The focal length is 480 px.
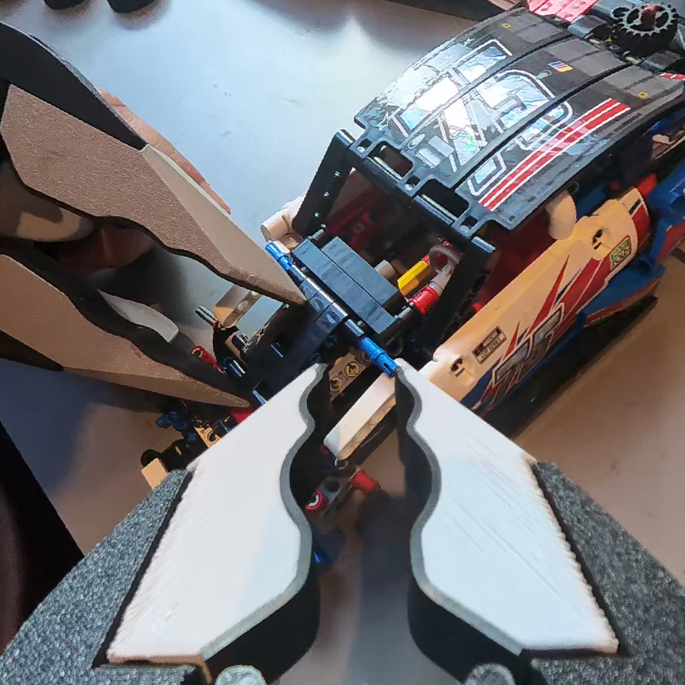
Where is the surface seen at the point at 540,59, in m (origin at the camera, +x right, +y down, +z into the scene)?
(0.067, -0.089, 0.172)

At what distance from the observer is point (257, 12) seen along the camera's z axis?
1.150 ft

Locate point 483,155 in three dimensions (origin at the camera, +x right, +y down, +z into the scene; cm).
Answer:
(4.4, -5.4, 15.5)

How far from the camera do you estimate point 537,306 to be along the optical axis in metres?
0.154

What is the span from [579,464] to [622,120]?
0.112 meters

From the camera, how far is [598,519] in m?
0.077

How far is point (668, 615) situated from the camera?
5.9cm

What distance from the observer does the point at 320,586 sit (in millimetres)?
170

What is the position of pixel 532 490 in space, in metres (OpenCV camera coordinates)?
(0.036, 0.029, 0.084)

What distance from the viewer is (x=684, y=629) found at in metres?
0.057

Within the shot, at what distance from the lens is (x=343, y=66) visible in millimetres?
306

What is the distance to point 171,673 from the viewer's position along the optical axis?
5.5 cm

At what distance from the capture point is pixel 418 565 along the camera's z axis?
0.070 meters
